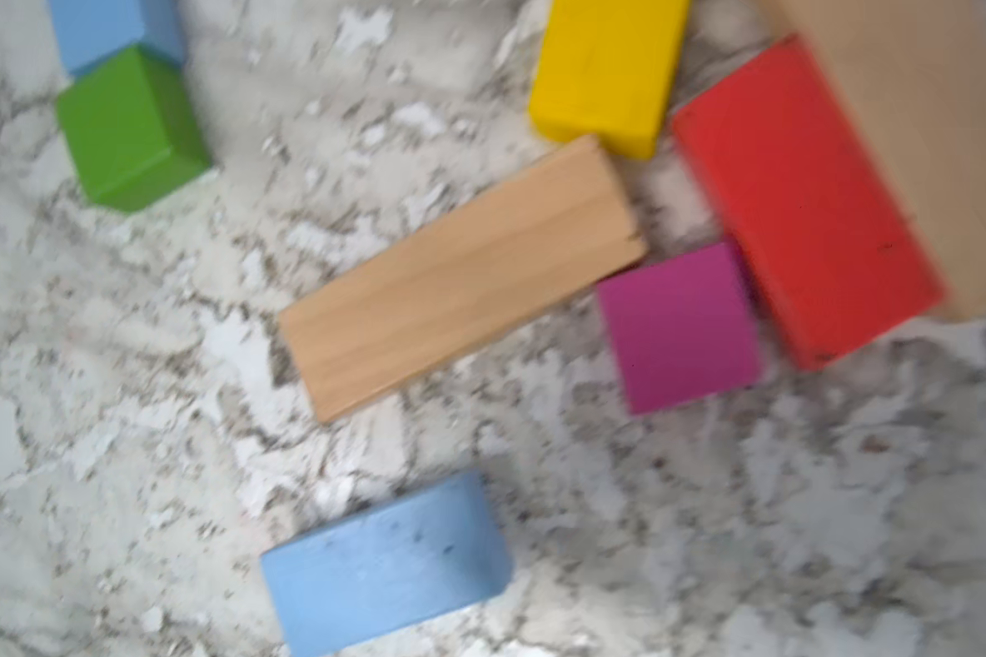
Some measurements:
> I'm wondering whether the magenta cube near (677, 324) is less wide than 2 in.
Yep
> Estimate the distance between the camera and the loose light-blue bar near (385, 568). A rough figure will do.
About 6 in
